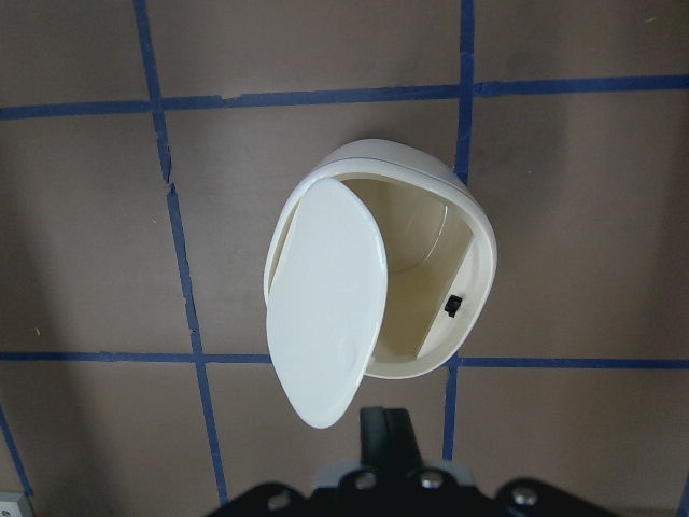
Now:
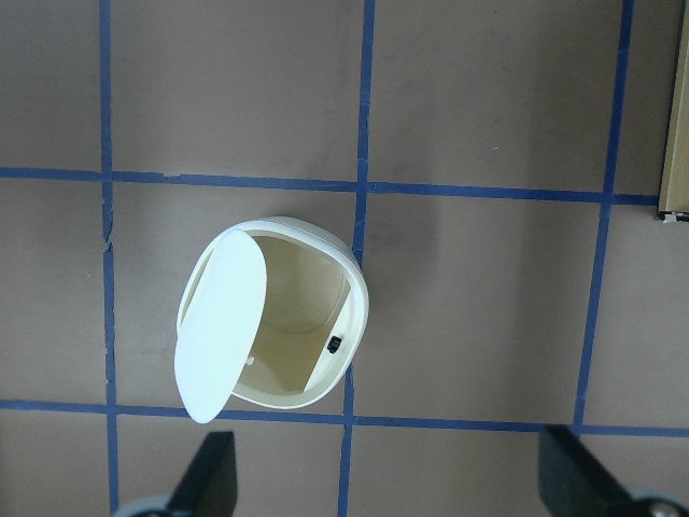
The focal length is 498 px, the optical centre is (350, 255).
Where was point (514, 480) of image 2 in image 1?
[643, 419]
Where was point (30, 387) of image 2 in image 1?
[114, 339]
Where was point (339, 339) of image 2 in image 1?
[459, 299]
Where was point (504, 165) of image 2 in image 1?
[659, 44]
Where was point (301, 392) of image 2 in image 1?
[414, 359]
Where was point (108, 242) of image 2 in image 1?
[169, 183]
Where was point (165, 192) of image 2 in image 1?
[225, 118]
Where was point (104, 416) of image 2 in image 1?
[193, 365]
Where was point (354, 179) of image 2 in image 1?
[456, 81]
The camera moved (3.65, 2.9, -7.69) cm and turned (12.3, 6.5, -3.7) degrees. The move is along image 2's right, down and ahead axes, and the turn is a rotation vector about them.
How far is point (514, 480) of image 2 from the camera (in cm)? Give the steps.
In image 1: (643, 419)
Lens distortion: small
Without the rotation = (643, 419) rotated by (-12.3, -6.5, 3.7) degrees = (582, 553)
Disparity in y = 553 - 480 = 73 px
Pixels from centre = 553 - 255 = 298 px
Depth = (focal length × move down - pixels from centre × move ahead) / disparity = (498 × 2.9 - 298 × (-7.69)) / 73 = (1444.2 - (-2291.62)) / 73 = 3735.82 / 73 = 51.2 cm
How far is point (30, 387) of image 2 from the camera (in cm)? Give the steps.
In image 1: (114, 339)
Lens distortion: small
Without the rotation = (114, 339) rotated by (-12.3, -6.5, 3.7) degrees = (13, 445)
Disparity in y = 445 - 387 = 58 px
Pixels from centre = 445 - 255 = 190 px
Depth = (focal length × move down - pixels from centre × move ahead) / disparity = (498 × 2.9 - 190 × (-7.69)) / 58 = (1444.2 - (-1461.1)) / 58 = 2905.3 / 58 = 50.1 cm
